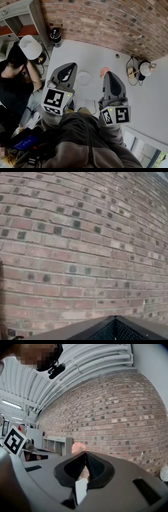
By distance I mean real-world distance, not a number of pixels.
- point-to-point distance point x=46, y=191–point x=114, y=201: 409 millimetres
- measured depth of point x=17, y=280: 453 millimetres
- viewer distance to point x=146, y=313: 588 millimetres
- estimated depth of point x=31, y=266: 476 millimetres
- point x=46, y=320 distance from lens: 454 millimetres
- point x=114, y=201 z-depth: 628 millimetres
- closer to camera (point x=46, y=191 vs point x=145, y=282): Point x=46, y=191
